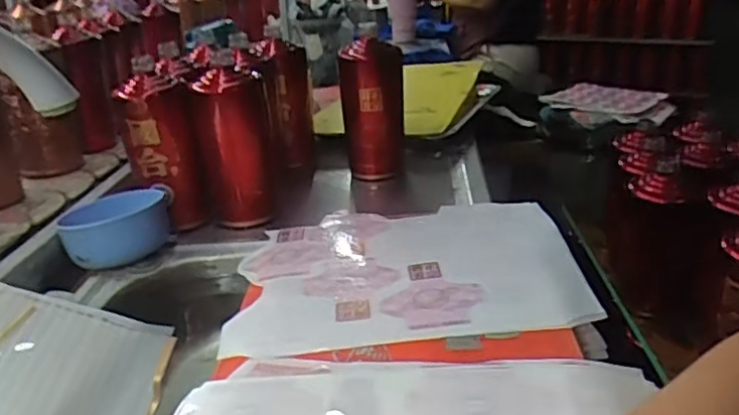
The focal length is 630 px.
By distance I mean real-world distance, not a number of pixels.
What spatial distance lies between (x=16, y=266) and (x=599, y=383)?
1.658 ft

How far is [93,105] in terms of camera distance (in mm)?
825

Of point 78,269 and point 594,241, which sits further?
point 594,241

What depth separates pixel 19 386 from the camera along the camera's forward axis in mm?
473

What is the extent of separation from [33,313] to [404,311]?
1.020 feet

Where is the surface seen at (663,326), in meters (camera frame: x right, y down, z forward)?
(0.354, 0.144, 0.762)

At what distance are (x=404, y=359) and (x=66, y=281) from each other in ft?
1.180

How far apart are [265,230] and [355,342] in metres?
0.229

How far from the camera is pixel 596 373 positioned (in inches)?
17.04

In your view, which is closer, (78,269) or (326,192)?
(78,269)

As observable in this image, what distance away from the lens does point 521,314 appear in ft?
1.655

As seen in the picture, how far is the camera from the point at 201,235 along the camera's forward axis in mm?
702

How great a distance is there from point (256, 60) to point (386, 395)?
1.204ft

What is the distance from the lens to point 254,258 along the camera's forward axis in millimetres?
633

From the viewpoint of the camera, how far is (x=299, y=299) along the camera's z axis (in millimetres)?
551

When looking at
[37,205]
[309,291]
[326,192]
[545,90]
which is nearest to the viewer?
[309,291]

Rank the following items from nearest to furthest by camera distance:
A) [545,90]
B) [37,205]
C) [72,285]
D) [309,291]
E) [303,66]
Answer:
1. [309,291]
2. [72,285]
3. [37,205]
4. [303,66]
5. [545,90]

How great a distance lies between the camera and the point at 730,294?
1.969 feet

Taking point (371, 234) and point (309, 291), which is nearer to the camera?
point (309, 291)

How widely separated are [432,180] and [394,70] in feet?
0.543

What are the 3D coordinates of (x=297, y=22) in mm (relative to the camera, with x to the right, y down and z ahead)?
(-122, -314, 1081)

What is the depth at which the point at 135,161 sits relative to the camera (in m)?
0.654

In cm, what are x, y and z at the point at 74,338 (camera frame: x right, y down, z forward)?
(-24.9, 11.1, 53.6)
